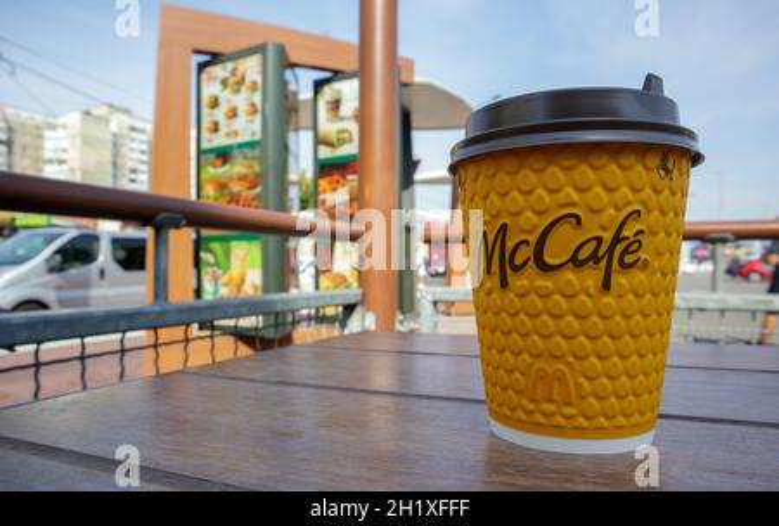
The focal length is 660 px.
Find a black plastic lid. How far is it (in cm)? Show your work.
Position in the image: (577, 120)
Edges: (466, 128), (677, 115)
Apparent size = √((677 - 466)² + (128 - 115)²) = 211 px
Physical size ≈ 7.1 cm
Depth = focal length × physical size / apparent size = 660 × 7.1 / 211 = 22.2 cm
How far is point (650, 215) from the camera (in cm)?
22.3
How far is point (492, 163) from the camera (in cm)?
23.6
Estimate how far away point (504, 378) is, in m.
0.240
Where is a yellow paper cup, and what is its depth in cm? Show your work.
Position in the image: (577, 263)
Edges: (570, 450), (580, 90)
Apparent size = √((580 - 570)² + (450 - 90)²) = 360 px
Physical size ≈ 12.3 cm
Depth = focal length × physical size / apparent size = 660 × 12.3 / 360 = 22.6 cm
